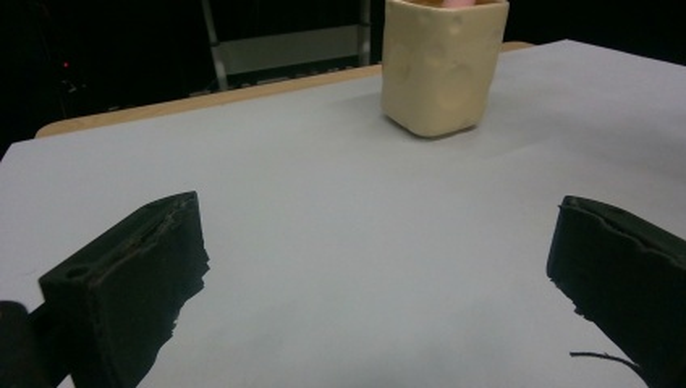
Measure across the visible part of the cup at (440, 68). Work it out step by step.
Physical span ≈ 9.8 cm
Opposite edges: (382, 68), (494, 68)
Apparent span = 494 − 382 = 112 px
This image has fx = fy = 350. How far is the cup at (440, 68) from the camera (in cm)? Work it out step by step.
Distance from the camera = focal length × physical span ÷ apparent span = 350 × 9.8 ÷ 112 = 30.6 cm
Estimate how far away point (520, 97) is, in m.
0.408
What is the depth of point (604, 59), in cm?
52.0
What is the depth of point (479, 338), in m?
0.170
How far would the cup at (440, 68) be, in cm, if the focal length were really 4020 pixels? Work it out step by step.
Distance from the camera = focal length × physical span ÷ apparent span = 4020 × 9.8 ÷ 112 = 351.8 cm
